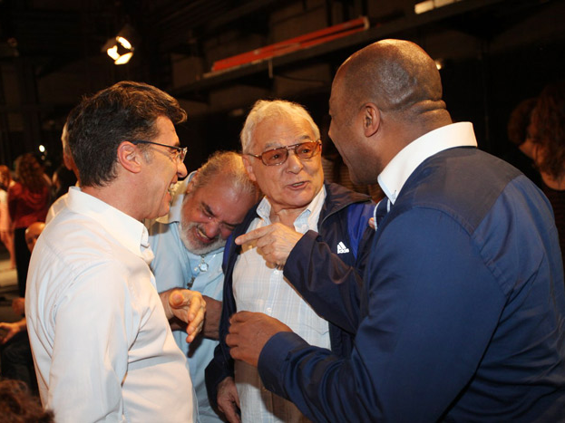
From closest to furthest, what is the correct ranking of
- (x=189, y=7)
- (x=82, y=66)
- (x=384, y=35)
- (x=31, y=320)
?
(x=31, y=320), (x=384, y=35), (x=189, y=7), (x=82, y=66)

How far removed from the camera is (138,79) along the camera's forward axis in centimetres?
723

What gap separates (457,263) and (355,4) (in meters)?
4.15

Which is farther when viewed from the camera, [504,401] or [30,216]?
[30,216]

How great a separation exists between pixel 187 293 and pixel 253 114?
0.80m

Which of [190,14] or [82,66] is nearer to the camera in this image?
[190,14]

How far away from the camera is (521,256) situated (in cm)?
94

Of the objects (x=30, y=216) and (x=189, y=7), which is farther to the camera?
(x=189, y=7)

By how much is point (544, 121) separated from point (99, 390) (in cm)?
274

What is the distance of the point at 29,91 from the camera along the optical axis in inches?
402

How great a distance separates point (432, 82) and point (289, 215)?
35.6 inches

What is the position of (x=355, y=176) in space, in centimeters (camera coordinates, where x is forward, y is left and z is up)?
(129, -20, 10)

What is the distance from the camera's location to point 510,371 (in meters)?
0.99

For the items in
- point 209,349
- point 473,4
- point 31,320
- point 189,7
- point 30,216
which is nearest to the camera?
point 31,320

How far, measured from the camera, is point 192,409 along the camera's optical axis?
1.41 metres

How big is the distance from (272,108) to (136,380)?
1196 millimetres

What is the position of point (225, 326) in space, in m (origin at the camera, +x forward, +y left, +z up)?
(1.87, 0.23, -0.46)

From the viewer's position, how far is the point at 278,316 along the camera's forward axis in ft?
5.59

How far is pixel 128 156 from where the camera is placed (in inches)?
52.7

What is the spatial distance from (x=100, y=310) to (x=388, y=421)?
26.4 inches

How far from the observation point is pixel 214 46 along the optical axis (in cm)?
673

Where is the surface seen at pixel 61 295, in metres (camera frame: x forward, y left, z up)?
(1.08, 0.52, -0.20)

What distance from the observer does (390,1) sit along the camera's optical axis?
3.98 meters
